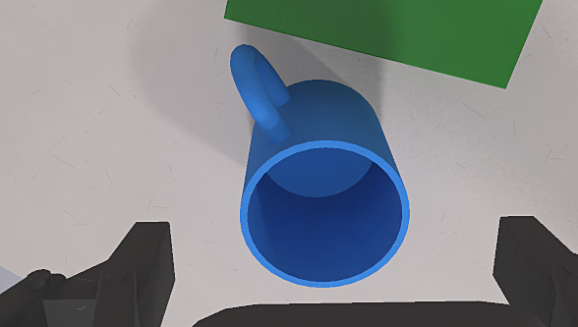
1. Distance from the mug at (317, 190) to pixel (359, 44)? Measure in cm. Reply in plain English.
It's about 9.5 cm.
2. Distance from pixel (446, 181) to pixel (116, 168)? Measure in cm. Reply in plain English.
It's about 17.8 cm.
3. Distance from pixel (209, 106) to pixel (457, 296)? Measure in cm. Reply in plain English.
It's about 18.4 cm.
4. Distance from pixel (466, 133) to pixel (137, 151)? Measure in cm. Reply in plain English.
It's about 17.3 cm.
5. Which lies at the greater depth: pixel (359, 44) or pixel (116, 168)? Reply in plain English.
Probably pixel (116, 168).
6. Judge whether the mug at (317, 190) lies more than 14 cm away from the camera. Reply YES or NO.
YES
